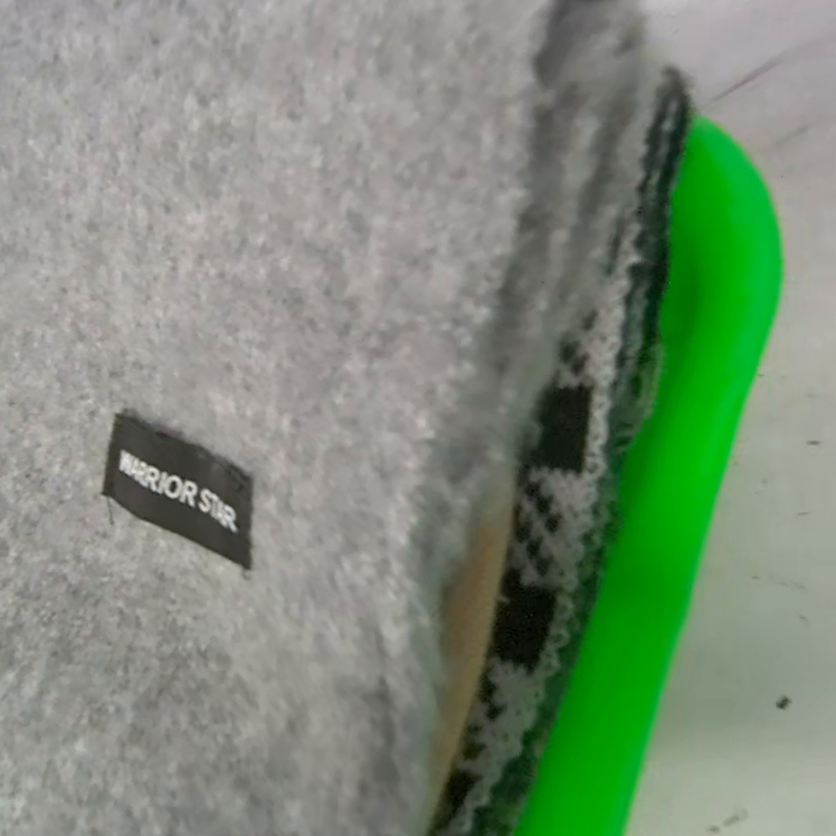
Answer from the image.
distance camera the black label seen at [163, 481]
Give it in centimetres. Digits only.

15.5

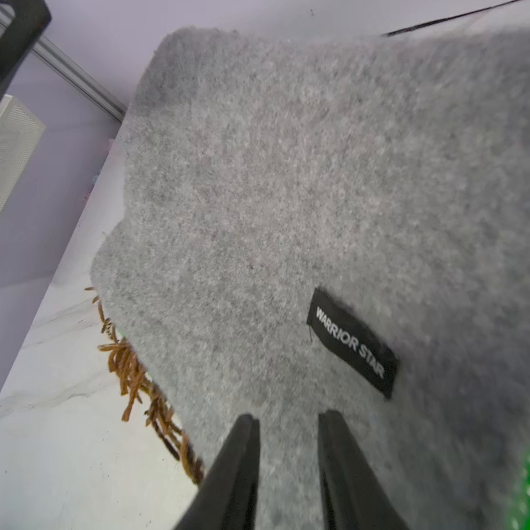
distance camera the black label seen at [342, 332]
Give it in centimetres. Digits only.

12.5

